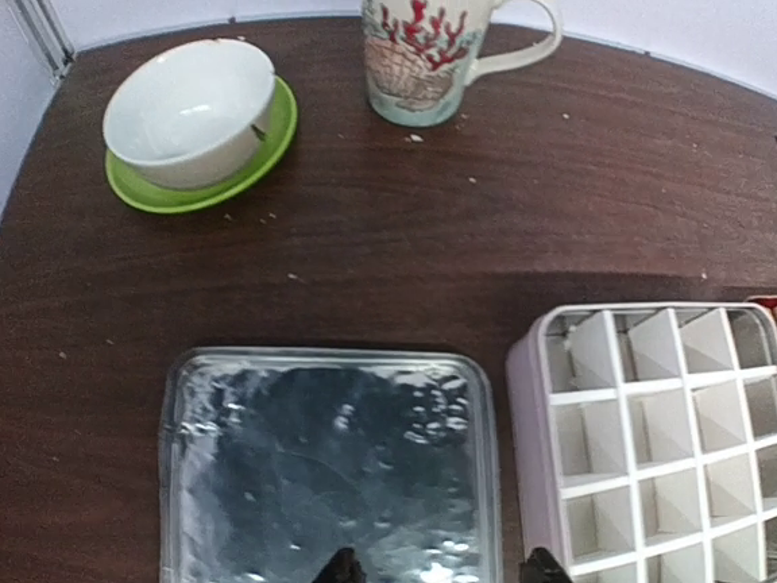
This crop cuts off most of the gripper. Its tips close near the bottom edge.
**Question:** Sideways and up-down adjustment to point the claw at the green saucer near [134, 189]? No need to be exact.
**Answer:** 0.22 m left / 0.07 m up

**Question:** Sideways and up-down adjustment to point the claw at the patterned mug near [424, 41]? No need to be exact.
**Answer:** 0.01 m left / 0.15 m up

**Question:** Measure the gap from the fingertips to the tray near [301, 455]. No need to be exact.
**Answer:** 0.16 m

**Question:** 0.4 m forward along the gripper axis — would that still leave it short of the patterned mug near [424, 41]? Reply YES or NO.
**Answer:** NO

